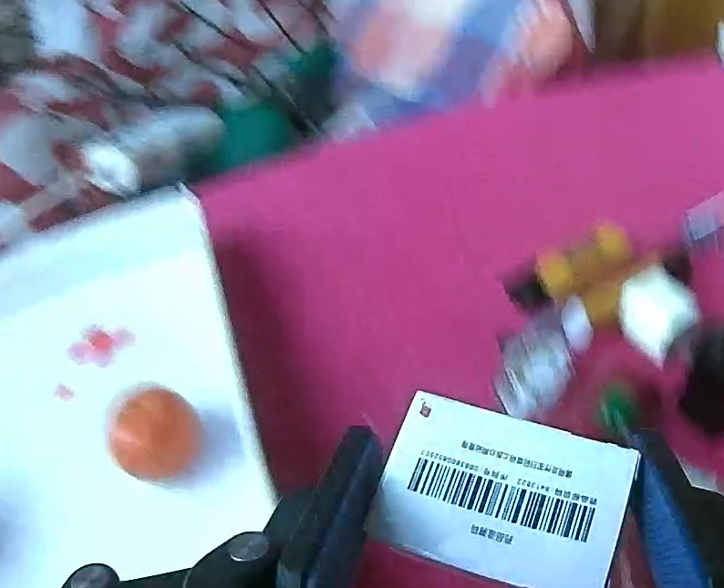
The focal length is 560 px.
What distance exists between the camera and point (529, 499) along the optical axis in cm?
9.8

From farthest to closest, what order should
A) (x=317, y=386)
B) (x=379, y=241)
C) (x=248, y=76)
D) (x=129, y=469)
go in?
1. (x=248, y=76)
2. (x=379, y=241)
3. (x=317, y=386)
4. (x=129, y=469)

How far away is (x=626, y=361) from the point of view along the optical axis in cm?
23.7

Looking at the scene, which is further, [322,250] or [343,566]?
[322,250]

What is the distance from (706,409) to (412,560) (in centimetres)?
13.1

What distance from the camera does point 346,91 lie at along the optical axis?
2.099 ft

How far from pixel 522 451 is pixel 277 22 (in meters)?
0.78

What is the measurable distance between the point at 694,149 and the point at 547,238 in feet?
0.60

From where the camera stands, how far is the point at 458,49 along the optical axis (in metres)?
0.52

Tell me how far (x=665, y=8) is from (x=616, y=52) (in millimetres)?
231

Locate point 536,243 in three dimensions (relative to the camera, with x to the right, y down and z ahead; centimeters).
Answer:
(10.1, -3.0, 31.5)

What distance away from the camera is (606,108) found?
0.45 m

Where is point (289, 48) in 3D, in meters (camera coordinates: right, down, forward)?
(-0.117, -0.343, 0.743)

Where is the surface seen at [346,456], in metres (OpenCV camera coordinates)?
(-0.004, 0.031, 0.106)

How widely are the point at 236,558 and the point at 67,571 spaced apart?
173 millimetres

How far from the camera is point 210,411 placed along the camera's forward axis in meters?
0.25

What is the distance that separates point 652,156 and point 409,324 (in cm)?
24.7

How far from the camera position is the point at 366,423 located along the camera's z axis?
23.8 centimetres

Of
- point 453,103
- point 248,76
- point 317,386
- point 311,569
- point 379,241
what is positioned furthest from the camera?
point 248,76

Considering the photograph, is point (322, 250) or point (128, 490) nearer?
point (128, 490)

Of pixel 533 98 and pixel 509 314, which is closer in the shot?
pixel 509 314

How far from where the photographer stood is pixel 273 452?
23.3cm

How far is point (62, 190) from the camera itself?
16.08 inches
